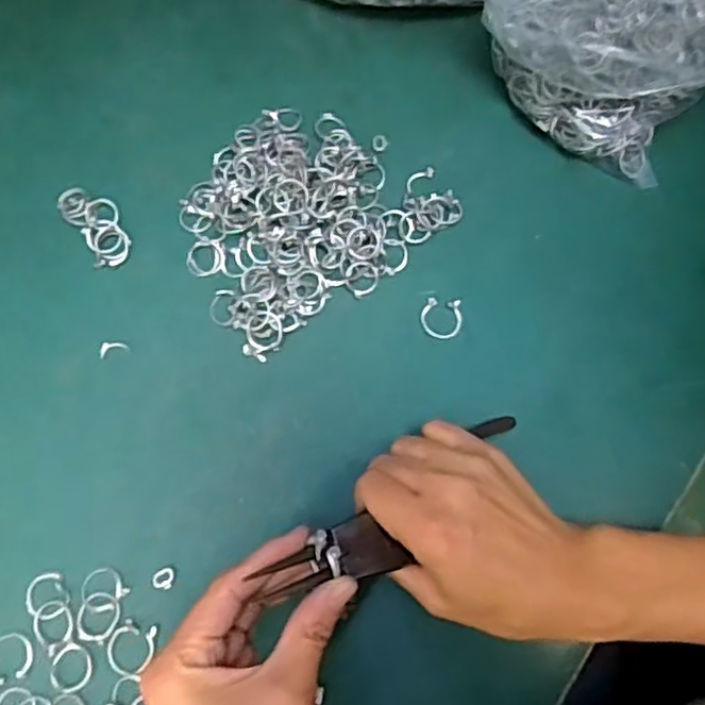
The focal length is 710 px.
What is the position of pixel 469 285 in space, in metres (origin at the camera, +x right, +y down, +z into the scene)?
(0.069, -0.040, 0.418)

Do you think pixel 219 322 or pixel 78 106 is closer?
pixel 219 322

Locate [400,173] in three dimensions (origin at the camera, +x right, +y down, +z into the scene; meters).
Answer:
(0.030, -0.113, 0.443)

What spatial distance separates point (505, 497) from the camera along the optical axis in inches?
12.89

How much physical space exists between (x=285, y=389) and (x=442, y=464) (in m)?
0.116

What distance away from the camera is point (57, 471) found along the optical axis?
406 millimetres

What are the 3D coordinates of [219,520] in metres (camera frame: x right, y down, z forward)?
(-0.072, 0.090, 0.395)

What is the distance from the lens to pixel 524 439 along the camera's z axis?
15.64 inches

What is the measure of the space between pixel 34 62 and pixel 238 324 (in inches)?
9.67

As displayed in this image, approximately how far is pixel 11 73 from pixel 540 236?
36.9cm

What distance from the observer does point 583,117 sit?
423 millimetres

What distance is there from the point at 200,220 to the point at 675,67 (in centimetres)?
29.3

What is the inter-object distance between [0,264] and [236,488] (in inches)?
7.95

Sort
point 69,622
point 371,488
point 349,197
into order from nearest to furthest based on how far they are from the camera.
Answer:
1. point 371,488
2. point 69,622
3. point 349,197

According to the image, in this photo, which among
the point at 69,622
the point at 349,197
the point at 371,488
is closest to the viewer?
the point at 371,488

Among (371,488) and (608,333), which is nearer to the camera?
(371,488)

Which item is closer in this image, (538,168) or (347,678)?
(347,678)

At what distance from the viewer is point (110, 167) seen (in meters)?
0.452

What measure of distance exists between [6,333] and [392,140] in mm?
264

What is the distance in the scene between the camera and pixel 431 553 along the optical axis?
1.027ft

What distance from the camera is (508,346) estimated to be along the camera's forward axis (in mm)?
407

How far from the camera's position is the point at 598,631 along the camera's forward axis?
317 mm

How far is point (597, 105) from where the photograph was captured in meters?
0.425
